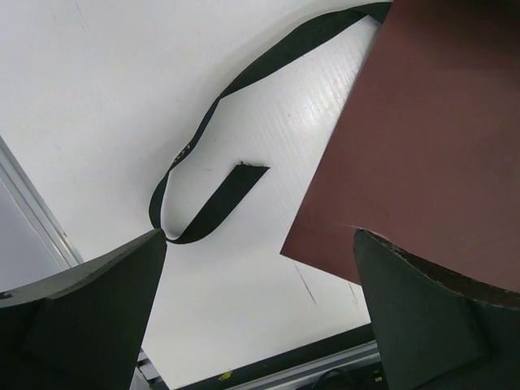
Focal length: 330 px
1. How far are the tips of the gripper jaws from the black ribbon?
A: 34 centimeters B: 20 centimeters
B
